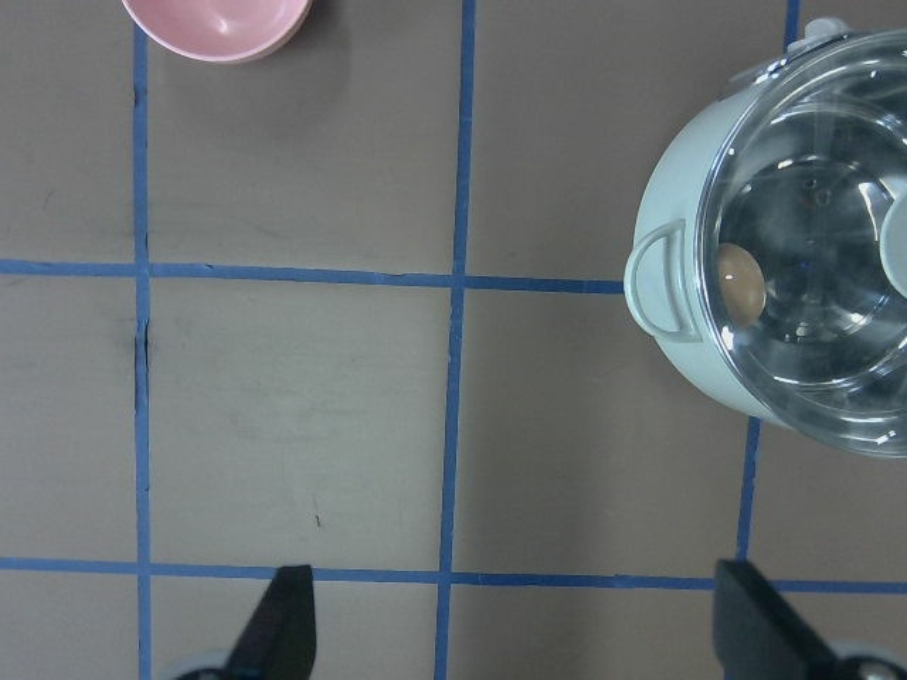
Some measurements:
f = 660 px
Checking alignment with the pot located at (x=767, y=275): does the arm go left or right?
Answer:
Right.
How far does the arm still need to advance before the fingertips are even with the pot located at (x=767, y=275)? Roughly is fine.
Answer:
0.32 meters.
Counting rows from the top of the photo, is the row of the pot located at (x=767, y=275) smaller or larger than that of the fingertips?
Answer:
Smaller.
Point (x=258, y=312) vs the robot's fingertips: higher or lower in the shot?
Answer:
Higher.
